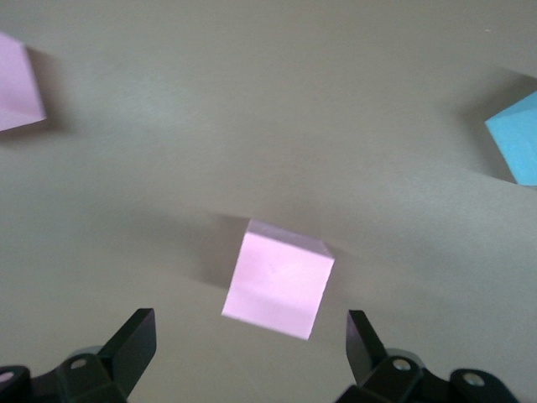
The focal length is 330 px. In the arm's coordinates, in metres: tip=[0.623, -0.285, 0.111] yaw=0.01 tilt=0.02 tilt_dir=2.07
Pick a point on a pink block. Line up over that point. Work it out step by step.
Pink block: pixel (284, 266)
Spot straight below the gripper: (256, 291)
Gap right in the image ≈ 0.018 m
Gap up in the image ≈ 0.017 m
Image right, in the arm's axes = (cos(yaw), sin(yaw)) = (cos(0.01), sin(0.01)) = (1.000, 0.010)
Image up, in the arm's axes = (-sin(yaw), cos(yaw)) = (-0.010, 1.000)
Move = gap right × image right + gap up × image up = 0.018 × (1.000, 0.010) + 0.017 × (-0.010, 1.000) = (0.018, 0.017) m
Target = tip + move = (0.623, -0.285) + (0.018, 0.017) = (0.641, -0.268) m
Distance to move = √(0.018² + 0.017²) = 0.025 m
Lined up already (within 0.02 m)? 0.025 ≥ 0.02, so no
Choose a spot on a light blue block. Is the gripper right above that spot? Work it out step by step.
Light blue block: pixel (512, 128)
Spot straight below the gripper: (256, 291)
Gap right in the image ≈ 0.191 m
Gap up in the image ≈ 0.110 m
Image right, in the arm's axes = (cos(yaw), sin(yaw)) = (cos(0.01), sin(0.01)) = (1.000, 0.010)
Image up, in the arm's axes = (-sin(yaw), cos(yaw)) = (-0.010, 1.000)
Move = gap right × image right + gap up × image up = 0.191 × (1.000, 0.010) + 0.110 × (-0.010, 1.000) = (0.190, 0.112) m
Target = tip + move = (0.623, -0.285) + (0.190, 0.112) = (0.813, -0.173) m
Distance to move = √(0.190² + 0.112²) = 0.221 m
Lined up (within 0.02 m)? 0.221 ≥ 0.02, so no
